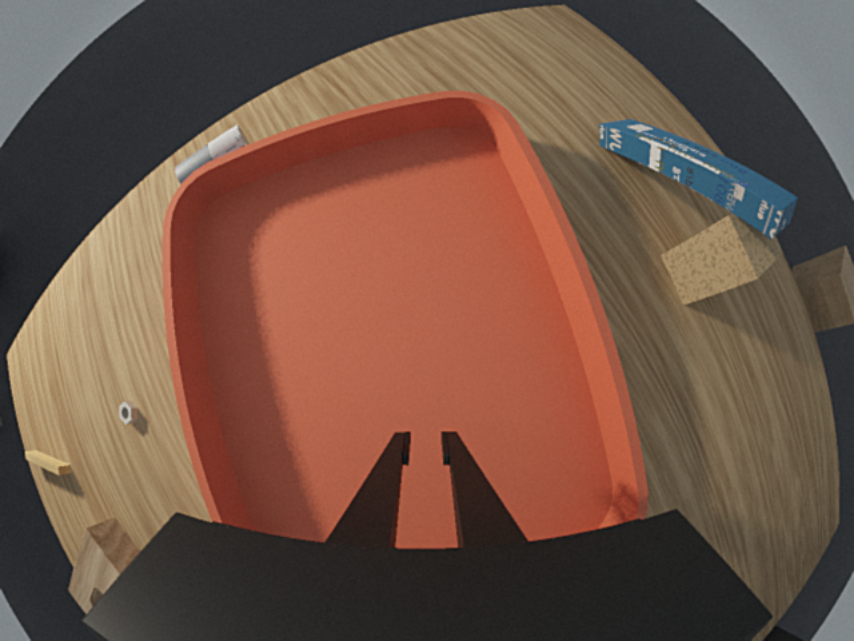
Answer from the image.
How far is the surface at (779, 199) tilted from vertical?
54 deg
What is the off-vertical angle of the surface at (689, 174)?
0 deg
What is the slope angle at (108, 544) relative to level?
89 deg
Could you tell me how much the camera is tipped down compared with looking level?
80 deg
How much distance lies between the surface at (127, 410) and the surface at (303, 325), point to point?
0.18 m
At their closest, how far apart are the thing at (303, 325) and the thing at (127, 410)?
0.08 m
